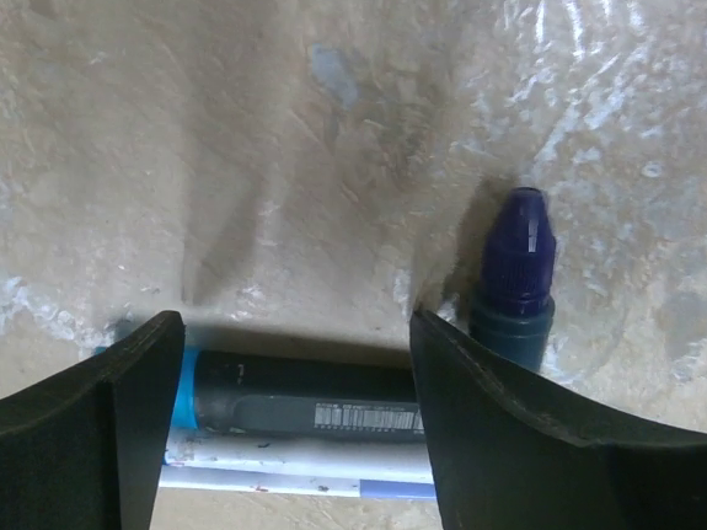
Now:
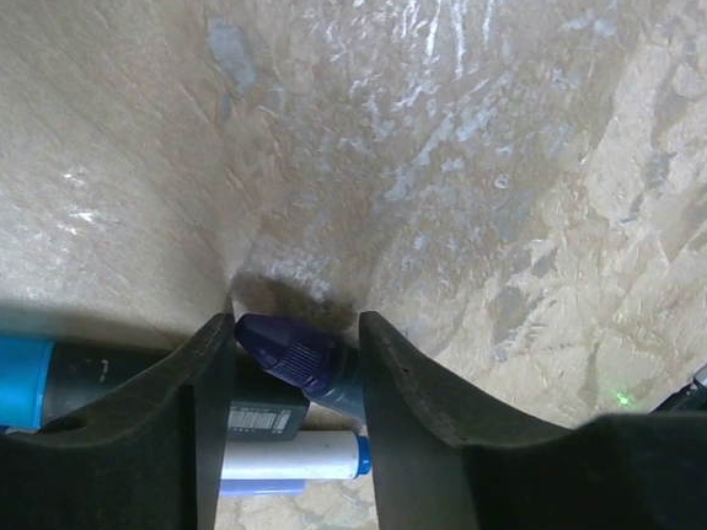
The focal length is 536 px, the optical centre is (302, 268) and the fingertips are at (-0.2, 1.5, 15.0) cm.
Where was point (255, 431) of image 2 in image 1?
[395, 431]
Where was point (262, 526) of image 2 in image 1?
out of view
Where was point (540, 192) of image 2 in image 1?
out of view
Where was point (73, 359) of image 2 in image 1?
[214, 365]
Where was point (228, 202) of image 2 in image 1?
[345, 215]
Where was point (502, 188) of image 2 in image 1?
[654, 177]
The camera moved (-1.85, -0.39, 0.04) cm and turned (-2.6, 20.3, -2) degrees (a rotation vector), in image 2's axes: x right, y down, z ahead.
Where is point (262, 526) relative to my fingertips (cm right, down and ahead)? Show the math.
Match in image 1: out of view, so can't triangulate
Depth ≈ 20.7 cm
Right of the camera = (x − centre x) × depth / focal length = (262 − 302) × 20.7 / 536 = -1.5 cm
Down from the camera = (y − centre y) × depth / focal length = (526 − 268) × 20.7 / 536 = 10.0 cm
Offset = (right, down, depth) − fingertips = (-1.5, 10.0, 20.7) − (-0.2, 1.5, 15.0) = (-1.3, 8.5, 5.7) cm
If I closed now, would that point be between the fingertips? no
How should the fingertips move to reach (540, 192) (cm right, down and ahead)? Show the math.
Match in image 1: out of view, so can't triangulate
Depth ≈ 14.6 cm
Right of the camera = (x − centre x) × depth / focal length = (540 − 302) × 14.6 / 536 = 6.5 cm
Down from the camera = (y − centre y) × depth / focal length = (192 − 268) × 14.6 / 536 = -2.1 cm
Offset = (right, down, depth) − fingertips = (6.5, -2.1, 14.6) − (-0.2, 1.5, 15.0) = (6.7, -3.6, -0.4) cm
If I closed now, would that point be between the fingertips? no
